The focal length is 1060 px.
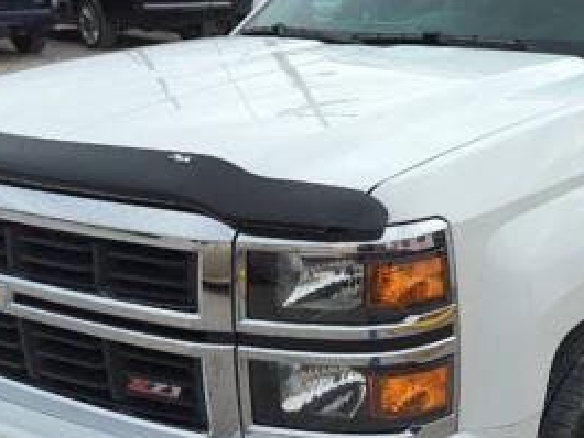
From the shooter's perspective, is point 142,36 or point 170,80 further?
point 142,36

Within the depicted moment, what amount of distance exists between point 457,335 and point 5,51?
1509cm

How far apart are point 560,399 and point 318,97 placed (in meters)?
0.86

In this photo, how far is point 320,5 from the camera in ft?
12.3

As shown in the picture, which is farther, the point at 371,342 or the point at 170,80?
the point at 170,80

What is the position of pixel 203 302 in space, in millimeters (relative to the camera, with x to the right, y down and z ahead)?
(-151, 147, 1881)

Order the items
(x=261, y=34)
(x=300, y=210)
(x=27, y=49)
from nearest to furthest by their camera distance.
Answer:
(x=300, y=210), (x=261, y=34), (x=27, y=49)

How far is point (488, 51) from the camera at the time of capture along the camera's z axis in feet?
9.66

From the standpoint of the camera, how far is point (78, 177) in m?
2.04

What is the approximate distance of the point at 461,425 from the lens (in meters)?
1.90

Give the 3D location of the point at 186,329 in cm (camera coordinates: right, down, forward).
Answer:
(-19, 20, 193)

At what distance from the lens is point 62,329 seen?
216cm

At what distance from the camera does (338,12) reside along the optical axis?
3.62m

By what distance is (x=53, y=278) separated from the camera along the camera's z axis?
214cm

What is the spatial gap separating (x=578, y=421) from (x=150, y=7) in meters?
13.6

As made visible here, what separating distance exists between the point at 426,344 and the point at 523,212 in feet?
1.13

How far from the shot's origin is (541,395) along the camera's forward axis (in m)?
1.99

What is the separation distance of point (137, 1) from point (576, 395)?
13.7 m

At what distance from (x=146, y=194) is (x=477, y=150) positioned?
2.01 ft

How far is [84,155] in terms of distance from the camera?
2088mm

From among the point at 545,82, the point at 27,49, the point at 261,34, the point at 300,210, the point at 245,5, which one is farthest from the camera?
the point at 27,49

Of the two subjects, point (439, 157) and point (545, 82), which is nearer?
point (439, 157)

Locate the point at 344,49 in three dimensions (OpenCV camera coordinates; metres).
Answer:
(0.16, -0.50, 3.18)
